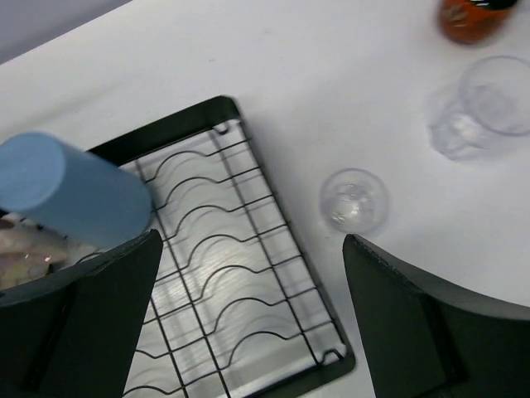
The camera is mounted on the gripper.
To back off from the blue tumbler, should the gripper head left or right in the camera's view?
a) left
b) right
b) right
Which side of the frame should the arm head for if it wants to avoid the blue tumbler: right or left?
a) left
b) right
b) right
